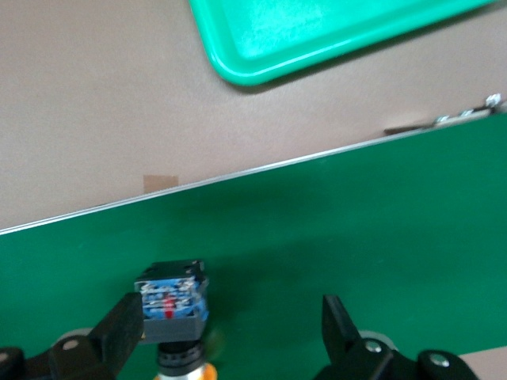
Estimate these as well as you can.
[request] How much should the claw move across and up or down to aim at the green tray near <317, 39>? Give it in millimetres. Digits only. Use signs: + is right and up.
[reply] (57, 164)
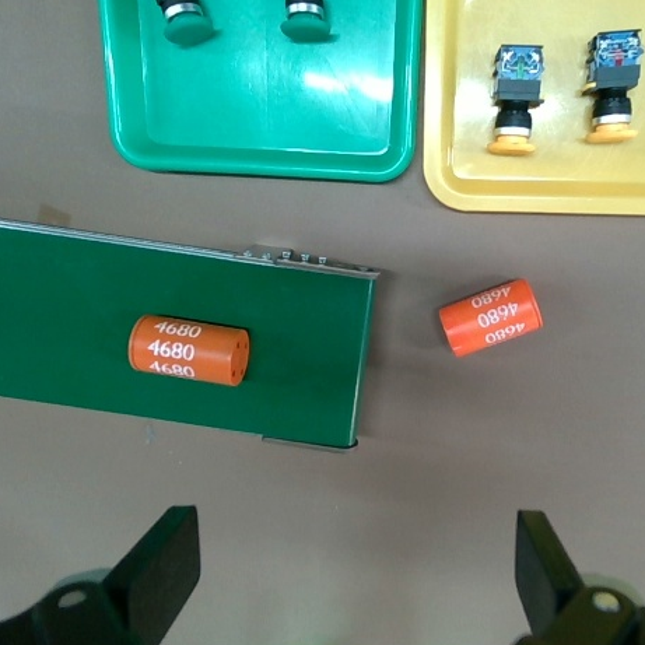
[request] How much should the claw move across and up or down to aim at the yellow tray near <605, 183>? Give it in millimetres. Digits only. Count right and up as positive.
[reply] (190, 146)
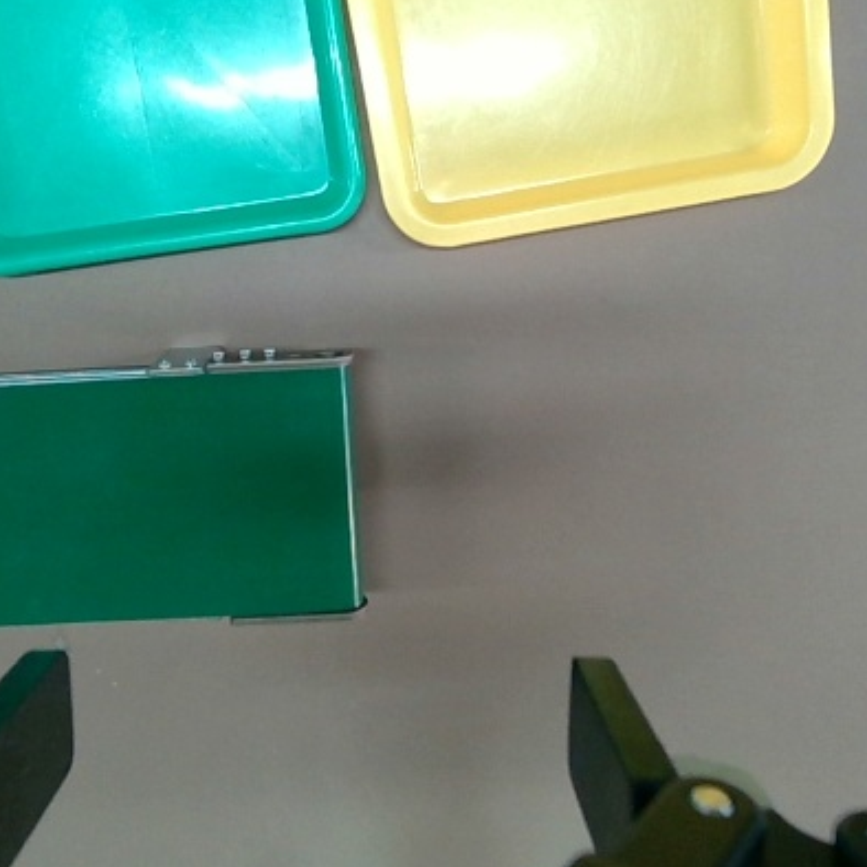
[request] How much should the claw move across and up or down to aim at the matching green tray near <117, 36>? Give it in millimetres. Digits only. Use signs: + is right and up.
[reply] (-143, 215)
